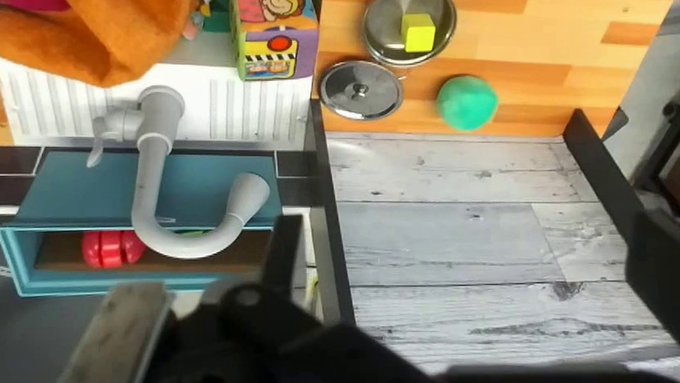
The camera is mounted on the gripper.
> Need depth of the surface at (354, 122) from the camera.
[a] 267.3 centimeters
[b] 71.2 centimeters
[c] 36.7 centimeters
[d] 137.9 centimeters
b
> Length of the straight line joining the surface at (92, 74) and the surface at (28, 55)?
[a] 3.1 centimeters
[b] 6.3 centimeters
b
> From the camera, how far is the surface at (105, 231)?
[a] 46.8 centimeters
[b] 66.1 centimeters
b
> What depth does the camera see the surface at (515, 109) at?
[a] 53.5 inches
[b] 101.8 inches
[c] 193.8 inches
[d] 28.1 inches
d
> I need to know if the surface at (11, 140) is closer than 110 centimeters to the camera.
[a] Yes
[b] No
a
